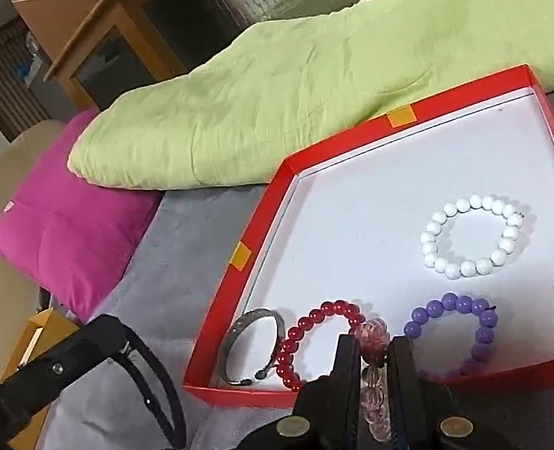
Prompt: the camera and the point at column 402, row 446 less than 0.05m apart?
a) Yes
b) No
Response: b)

Prompt: Please determine whether the point at column 396, row 383 is closer to the camera than the point at column 239, row 360.
a) No
b) Yes
Response: b)

Prompt: Report the depth value at the point at column 482, row 46.
a) 0.32m
b) 0.68m
Response: a)

